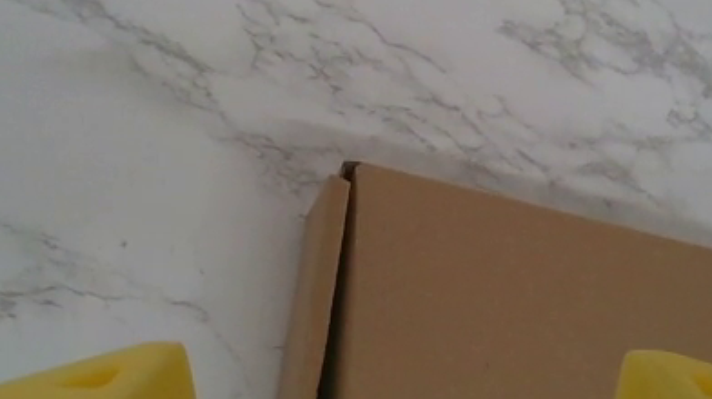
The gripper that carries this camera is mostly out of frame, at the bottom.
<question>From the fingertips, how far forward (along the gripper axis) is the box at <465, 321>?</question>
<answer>approx. 128 millimeters</answer>
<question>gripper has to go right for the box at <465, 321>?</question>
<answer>yep</answer>
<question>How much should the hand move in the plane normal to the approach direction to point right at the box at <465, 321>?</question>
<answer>right: 20 millimeters / down: 104 millimeters</answer>
